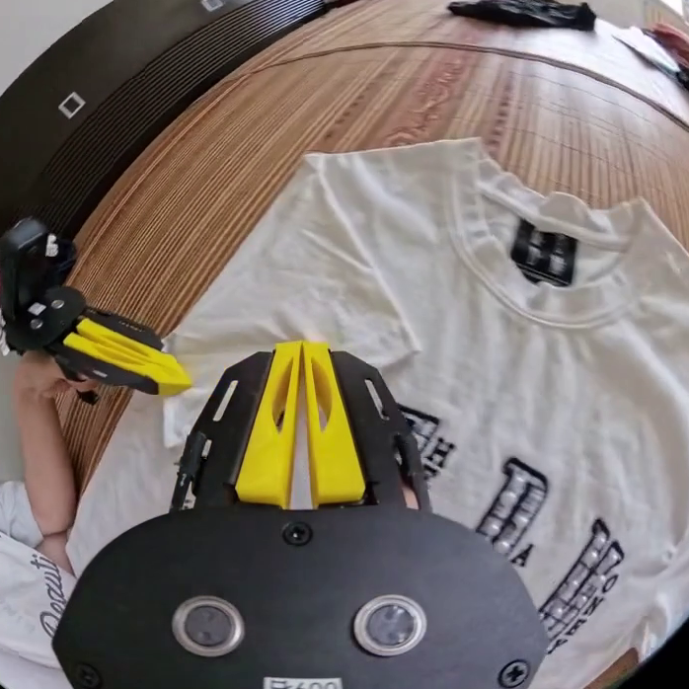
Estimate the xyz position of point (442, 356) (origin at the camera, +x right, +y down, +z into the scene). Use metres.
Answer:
(0.077, 0.011, 0.213)

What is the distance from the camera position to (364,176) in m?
0.28

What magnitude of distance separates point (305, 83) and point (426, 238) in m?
0.53

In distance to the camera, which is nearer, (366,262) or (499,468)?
(499,468)

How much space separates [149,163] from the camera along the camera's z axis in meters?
0.57

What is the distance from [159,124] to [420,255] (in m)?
1.39

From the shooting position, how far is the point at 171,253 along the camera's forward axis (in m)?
0.37

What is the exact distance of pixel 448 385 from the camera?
206 mm

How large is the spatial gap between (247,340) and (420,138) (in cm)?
32.7

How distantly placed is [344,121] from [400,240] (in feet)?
0.88

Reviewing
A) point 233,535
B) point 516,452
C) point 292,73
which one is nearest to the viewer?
point 233,535

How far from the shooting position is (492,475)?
0.18m

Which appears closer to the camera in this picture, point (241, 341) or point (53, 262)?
point (241, 341)

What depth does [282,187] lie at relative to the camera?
0.34 m

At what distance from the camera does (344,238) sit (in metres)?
0.26

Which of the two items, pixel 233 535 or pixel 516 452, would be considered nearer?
pixel 233 535

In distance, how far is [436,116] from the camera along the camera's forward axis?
292mm

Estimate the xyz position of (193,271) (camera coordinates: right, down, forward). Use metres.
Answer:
(-0.208, -0.098, 0.335)

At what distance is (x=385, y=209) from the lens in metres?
0.26

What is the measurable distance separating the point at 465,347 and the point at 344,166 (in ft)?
0.83

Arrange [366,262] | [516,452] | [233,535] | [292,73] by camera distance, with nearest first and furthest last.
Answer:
[233,535], [516,452], [366,262], [292,73]

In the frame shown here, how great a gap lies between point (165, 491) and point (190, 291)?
10.03 inches

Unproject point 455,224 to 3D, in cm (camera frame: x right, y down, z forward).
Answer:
(10.8, -10.9, 23.7)
